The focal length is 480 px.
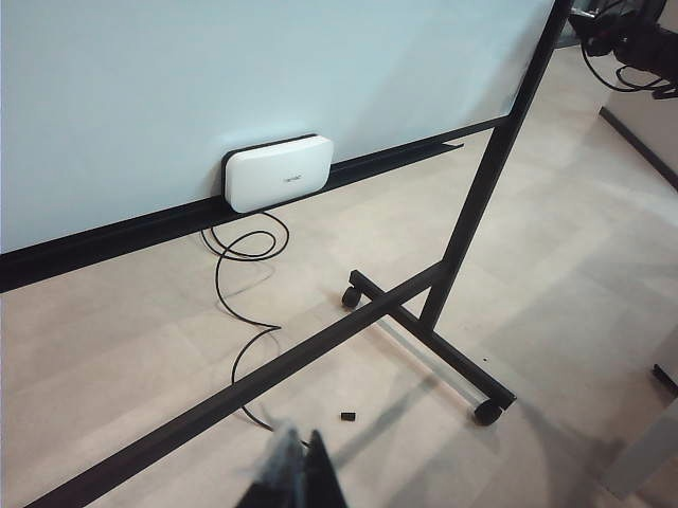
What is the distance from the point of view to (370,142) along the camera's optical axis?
1.993ft

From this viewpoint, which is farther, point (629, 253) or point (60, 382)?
point (629, 253)

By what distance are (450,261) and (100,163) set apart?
2.682ft

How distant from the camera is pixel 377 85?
557 millimetres

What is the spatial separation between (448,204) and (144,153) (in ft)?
5.491

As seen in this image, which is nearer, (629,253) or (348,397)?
(348,397)

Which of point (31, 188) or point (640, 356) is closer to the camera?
point (31, 188)

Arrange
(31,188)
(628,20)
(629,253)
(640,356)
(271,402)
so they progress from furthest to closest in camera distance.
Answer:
(629,253), (640,356), (271,402), (628,20), (31,188)

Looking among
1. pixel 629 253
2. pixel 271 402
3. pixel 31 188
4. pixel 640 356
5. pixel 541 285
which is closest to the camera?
pixel 31 188

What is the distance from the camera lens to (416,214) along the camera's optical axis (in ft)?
6.112

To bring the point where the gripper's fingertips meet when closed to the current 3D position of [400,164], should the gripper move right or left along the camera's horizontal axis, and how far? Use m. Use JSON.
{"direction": "right", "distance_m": 0.082}

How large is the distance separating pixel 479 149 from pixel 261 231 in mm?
1393

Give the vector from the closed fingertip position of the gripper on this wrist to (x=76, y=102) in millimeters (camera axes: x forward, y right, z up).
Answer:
(248, -183, 147)

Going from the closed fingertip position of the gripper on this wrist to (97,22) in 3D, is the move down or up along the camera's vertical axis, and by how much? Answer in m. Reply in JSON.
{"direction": "up", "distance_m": 0.194}

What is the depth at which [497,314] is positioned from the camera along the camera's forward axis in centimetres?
146.1

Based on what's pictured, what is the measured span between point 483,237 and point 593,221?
58.0 centimetres

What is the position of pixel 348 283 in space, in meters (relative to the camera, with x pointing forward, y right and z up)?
(1.456, -0.001, -0.085)

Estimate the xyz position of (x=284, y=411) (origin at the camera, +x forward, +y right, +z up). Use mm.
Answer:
(1077, -142, -349)

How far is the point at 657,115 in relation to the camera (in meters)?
2.626

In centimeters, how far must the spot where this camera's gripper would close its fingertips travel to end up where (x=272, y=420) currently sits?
102.6

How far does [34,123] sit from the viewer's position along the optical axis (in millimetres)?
331

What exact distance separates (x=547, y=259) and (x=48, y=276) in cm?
167.3

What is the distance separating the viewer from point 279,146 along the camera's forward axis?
475mm

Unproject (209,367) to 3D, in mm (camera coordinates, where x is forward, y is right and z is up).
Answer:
(1137, -328, -266)

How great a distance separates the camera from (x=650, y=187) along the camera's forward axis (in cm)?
242.2

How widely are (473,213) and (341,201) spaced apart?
88.8 cm

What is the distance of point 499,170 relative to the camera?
0.939 metres
